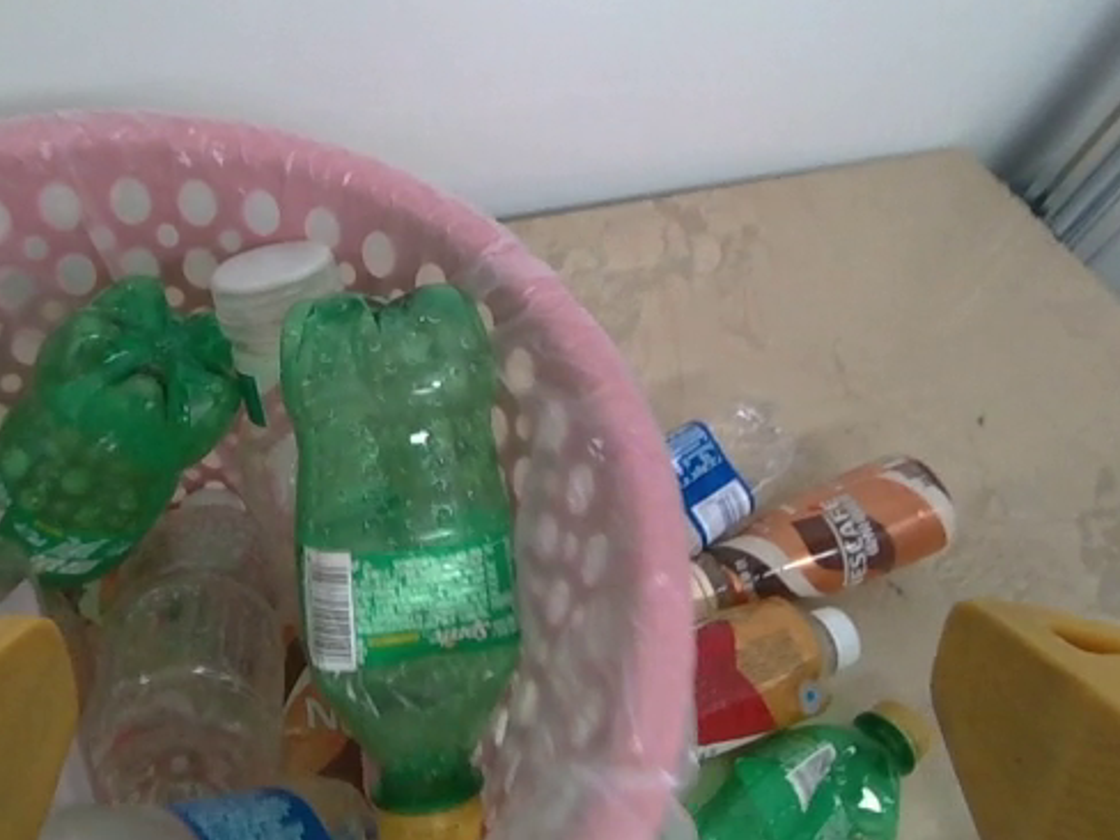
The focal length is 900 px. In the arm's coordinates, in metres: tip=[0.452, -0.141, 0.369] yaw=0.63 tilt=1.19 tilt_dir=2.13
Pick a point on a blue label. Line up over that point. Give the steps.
Blue label: pixel (269, 831)
Spot straight below the gripper: below the image
Error right in the image: about -0.025 m
Error up in the image: about 0.013 m
Image right, in the arm's axes = (cos(yaw), sin(yaw)) = (cos(0.63), sin(0.63)) = (0.808, 0.589)
Image up, in the arm's axes = (-sin(yaw), cos(yaw)) = (-0.589, 0.808)
Move = error right * image right + error up * image up = -0.025 * (0.808, 0.589) + 0.013 * (-0.589, 0.808) = (-0.028, -0.004) m
Goal = tip + move = (0.452, -0.141) + (-0.028, -0.004) = (0.424, -0.145) m
Length of the move = sqrt((-0.028)^2 + (-0.004)^2) = 0.028 m
Lined up before moving (within 0.02 m)? 0.028 >= 0.02, so no
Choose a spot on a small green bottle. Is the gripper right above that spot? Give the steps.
Small green bottle: pixel (804, 806)
Spot straight below the gripper: below the image
Error right in the image: about 0.197 m
Error up in the image: about 0.064 m
Image right, in the arm's axes = (cos(yaw), sin(yaw)) = (cos(0.63), sin(0.63)) = (0.808, 0.589)
Image up, in the arm's axes = (-sin(yaw), cos(yaw)) = (-0.589, 0.808)
Move = error right * image right + error up * image up = 0.197 * (0.808, 0.589) + 0.064 * (-0.589, 0.808) = (0.121, 0.168) m
Goal = tip + move = (0.452, -0.141) + (0.121, 0.168) = (0.573, 0.027) m
Length of the move = sqrt(0.121^2 + 0.168^2) = 0.207 m
Lined up (within 0.02 m)? 0.207 >= 0.02, so no
